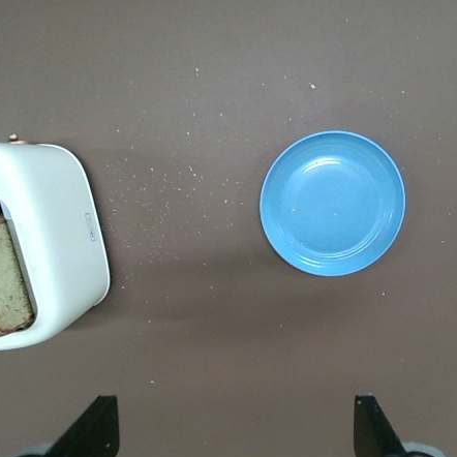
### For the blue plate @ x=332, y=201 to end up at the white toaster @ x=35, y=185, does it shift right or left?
left

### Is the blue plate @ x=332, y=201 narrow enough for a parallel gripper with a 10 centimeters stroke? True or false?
false

